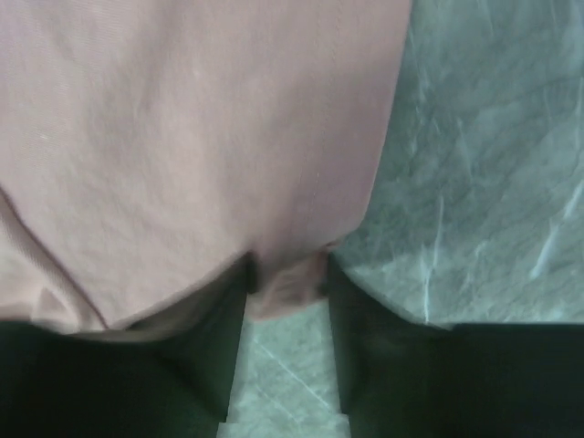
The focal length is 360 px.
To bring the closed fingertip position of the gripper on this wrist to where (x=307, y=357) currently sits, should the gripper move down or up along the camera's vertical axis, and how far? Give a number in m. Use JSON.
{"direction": "down", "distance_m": 0.052}

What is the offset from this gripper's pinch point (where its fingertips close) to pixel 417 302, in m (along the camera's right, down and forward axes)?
(0.058, 0.019, 0.010)

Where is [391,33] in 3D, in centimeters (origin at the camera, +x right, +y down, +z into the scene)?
(2.7, -5.5, 10.7)

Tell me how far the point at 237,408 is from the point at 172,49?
186mm

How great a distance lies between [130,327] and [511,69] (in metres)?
0.130

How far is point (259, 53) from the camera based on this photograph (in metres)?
0.112

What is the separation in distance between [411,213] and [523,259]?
0.052 metres

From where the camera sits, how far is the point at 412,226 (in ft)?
0.462

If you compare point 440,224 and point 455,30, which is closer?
point 455,30

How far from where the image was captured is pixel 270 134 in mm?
124

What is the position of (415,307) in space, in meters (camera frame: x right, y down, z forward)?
(0.052, 0.041, 0.161)

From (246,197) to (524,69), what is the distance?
102mm

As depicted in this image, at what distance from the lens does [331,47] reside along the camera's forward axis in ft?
0.358

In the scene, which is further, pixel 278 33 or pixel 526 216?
pixel 526 216

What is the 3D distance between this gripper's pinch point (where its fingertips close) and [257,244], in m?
0.014

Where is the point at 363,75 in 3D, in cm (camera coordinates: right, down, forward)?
(2.0, -4.5, 11.2)

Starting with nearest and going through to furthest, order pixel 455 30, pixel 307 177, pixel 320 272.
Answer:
pixel 455 30
pixel 307 177
pixel 320 272

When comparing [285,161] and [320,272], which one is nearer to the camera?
[285,161]

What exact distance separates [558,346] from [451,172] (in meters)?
0.106

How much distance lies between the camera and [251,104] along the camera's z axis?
12.0 centimetres

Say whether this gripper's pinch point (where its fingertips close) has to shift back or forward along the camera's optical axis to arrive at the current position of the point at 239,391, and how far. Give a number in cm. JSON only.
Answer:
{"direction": "forward", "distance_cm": 4.7}

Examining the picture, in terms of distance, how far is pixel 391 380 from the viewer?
5.1cm

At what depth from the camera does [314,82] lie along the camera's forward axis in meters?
0.115

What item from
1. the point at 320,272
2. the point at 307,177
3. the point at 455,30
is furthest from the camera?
the point at 320,272

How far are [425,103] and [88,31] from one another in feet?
0.365

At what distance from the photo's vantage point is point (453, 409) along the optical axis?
0.110 ft

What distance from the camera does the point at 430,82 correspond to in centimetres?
11.5
